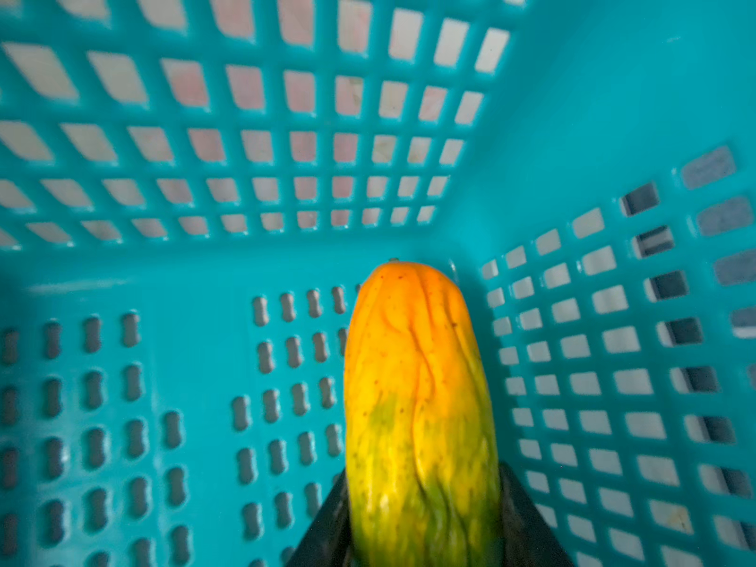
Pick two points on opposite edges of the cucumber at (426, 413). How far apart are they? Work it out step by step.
True size ~ 3.7 cm
Edges: (345, 416), (492, 412)
Apparent size = sqrt((492 - 345)**2 + (416 - 412)**2) = 147 px
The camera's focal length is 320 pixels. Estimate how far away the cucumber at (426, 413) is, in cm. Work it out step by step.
Depth = focal length * true size / apparent size = 320 * 3.7 / 147 = 8.1 cm
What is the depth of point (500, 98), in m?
0.08
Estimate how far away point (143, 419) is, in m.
0.09
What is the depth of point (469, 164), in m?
0.10
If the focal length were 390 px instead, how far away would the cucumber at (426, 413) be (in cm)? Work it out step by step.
Depth = focal length * true size / apparent size = 390 * 3.7 / 147 = 9.8 cm
